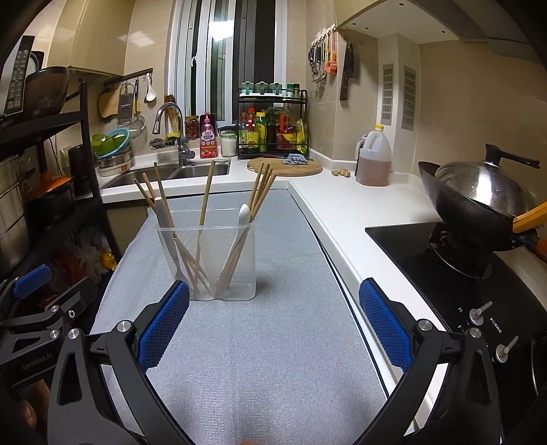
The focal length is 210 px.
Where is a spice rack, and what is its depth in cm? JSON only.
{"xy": [255, 101], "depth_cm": 102.7}
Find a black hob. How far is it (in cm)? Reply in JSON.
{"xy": [426, 269], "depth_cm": 32.1}
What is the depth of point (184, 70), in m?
1.03
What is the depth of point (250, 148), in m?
1.09
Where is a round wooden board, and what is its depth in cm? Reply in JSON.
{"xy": [310, 169], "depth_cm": 87.0}
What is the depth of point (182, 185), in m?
0.73
